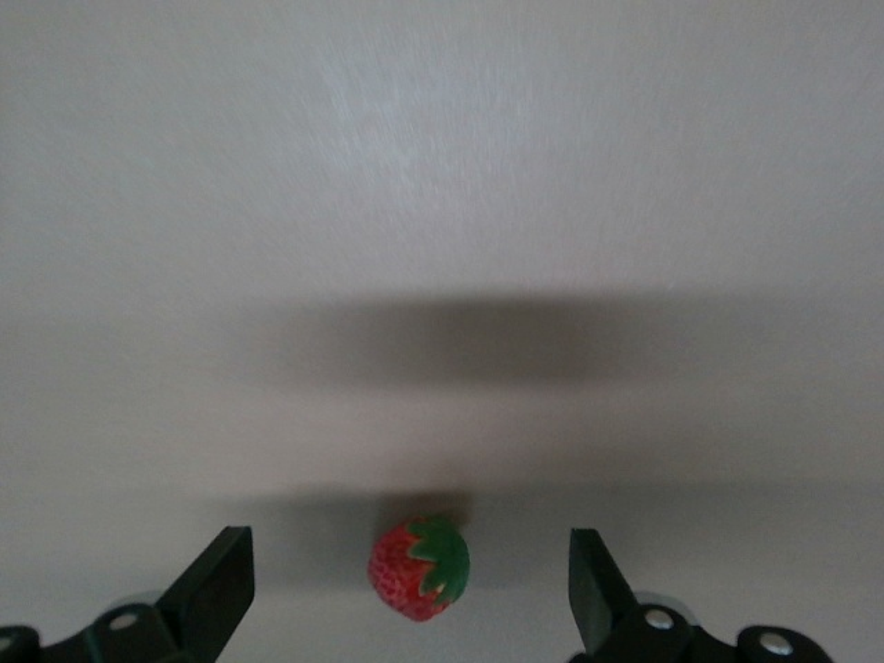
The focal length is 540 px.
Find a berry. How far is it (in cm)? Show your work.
Location: (419, 568)
Endpoints: (377, 594), (465, 541)
Size in pixels = √((465 − 377)² + (594 − 541)²) = 103 px
Real size ≈ 3.2 cm
Depth = focal length × real size / size in pixels = 540 × 3.2 / 103 = 16.8 cm
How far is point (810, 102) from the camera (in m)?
0.15
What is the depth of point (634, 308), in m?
0.17
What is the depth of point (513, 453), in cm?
17.8
